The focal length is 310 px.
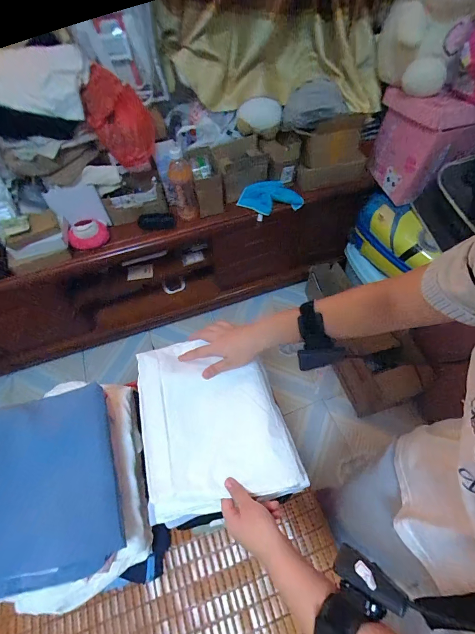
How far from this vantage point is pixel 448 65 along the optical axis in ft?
2.585

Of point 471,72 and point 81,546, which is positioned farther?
point 471,72

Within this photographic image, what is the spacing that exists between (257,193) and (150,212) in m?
0.347

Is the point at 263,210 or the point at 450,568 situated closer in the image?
the point at 450,568

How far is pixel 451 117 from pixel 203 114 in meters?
0.697

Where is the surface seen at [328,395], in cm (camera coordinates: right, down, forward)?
(35.9, 30.9, 122.8)

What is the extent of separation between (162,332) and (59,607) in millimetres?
1060

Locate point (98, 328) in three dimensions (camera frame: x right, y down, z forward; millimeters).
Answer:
(-618, 51, 1379)

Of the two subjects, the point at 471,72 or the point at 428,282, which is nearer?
the point at 428,282

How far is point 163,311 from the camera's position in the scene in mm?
1419

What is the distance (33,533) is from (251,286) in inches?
44.81

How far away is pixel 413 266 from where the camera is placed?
1020mm

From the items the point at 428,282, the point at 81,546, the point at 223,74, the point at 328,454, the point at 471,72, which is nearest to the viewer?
the point at 428,282

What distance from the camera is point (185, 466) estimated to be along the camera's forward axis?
1.536 ft

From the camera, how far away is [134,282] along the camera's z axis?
1231 mm

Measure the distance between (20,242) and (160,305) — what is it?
61.2 cm

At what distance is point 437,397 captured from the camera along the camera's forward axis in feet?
3.855

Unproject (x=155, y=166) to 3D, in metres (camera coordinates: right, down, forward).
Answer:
(-0.256, -0.470, 0.970)

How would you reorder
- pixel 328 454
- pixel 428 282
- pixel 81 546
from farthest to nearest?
1. pixel 328 454
2. pixel 81 546
3. pixel 428 282

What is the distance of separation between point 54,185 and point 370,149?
3.137 ft

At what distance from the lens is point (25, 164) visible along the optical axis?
853 millimetres

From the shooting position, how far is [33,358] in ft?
4.402

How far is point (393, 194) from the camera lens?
102.0 cm
